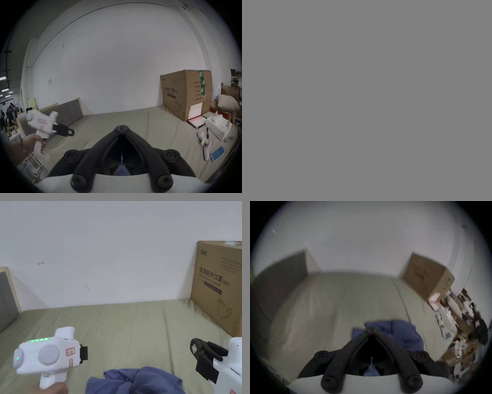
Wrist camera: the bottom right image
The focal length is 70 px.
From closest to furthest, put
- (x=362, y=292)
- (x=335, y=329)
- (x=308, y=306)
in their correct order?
(x=335, y=329) → (x=308, y=306) → (x=362, y=292)

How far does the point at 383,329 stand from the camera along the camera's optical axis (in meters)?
0.360

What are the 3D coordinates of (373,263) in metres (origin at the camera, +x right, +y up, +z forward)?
(0.038, 0.472, 0.895)

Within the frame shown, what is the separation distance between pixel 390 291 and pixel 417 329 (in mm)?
432

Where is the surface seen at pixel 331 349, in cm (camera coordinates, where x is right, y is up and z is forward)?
(-17.3, -22.8, 23.1)

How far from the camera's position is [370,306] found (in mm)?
480

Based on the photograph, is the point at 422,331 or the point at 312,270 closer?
the point at 422,331

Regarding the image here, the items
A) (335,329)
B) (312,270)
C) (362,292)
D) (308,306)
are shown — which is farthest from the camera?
(312,270)

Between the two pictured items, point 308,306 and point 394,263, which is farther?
point 394,263

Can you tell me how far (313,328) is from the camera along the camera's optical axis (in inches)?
10.82

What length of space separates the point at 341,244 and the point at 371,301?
76.6cm

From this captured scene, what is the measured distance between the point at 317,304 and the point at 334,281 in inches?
13.03

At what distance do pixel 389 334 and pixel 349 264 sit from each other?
89.1 centimetres

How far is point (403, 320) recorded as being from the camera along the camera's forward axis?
0.437 m

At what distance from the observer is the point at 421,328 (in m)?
0.405

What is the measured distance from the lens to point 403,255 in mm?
868

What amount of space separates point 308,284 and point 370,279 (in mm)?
680

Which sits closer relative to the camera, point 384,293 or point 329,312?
point 329,312

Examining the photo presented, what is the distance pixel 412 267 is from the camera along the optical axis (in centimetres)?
91.6

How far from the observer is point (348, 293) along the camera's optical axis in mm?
542

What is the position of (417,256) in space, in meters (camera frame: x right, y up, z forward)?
(0.672, 0.599, 0.790)

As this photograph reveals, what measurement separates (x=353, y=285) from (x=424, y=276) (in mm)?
854

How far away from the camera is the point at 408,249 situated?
0.804m
